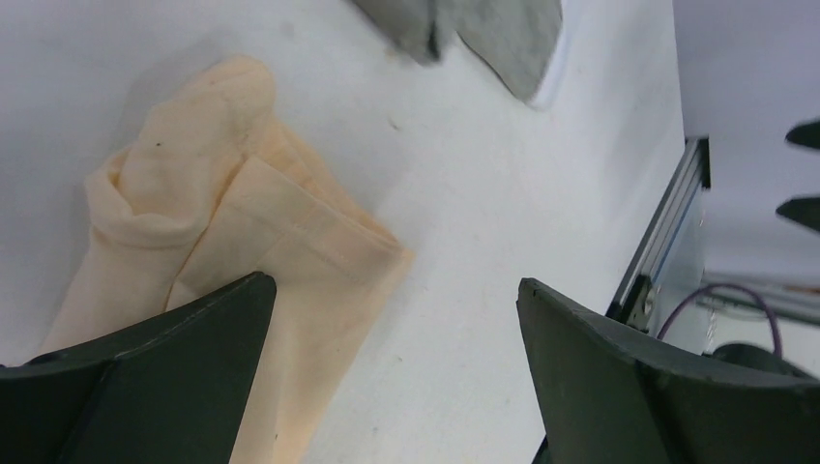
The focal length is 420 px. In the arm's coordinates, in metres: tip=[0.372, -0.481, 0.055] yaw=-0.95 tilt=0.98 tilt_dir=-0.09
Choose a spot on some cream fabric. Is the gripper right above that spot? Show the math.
Cream fabric: pixel (220, 203)
Spot straight below the gripper: (355, 271)
Offset right in the image ≈ -0.049 m
Offset up in the image ≈ 0.031 m
Image right, in the arm's axes = (cos(yaw), sin(yaw)) = (cos(-0.95), sin(-0.95)) = (0.582, -0.813)
Image up, in the arm's axes = (-sin(yaw), cos(yaw)) = (0.813, 0.582)
Move = offset right × image right + offset up × image up = -0.049 × (0.582, -0.813) + 0.031 × (0.813, 0.582) = (-0.003, 0.058) m
Goal = tip + move = (0.372, -0.481) + (-0.003, 0.058) = (0.369, -0.423) m
Distance to move = √((-0.003)² + 0.058²) = 0.058 m
Lined up (within 0.02 m)? 0.058 ≥ 0.02, so no
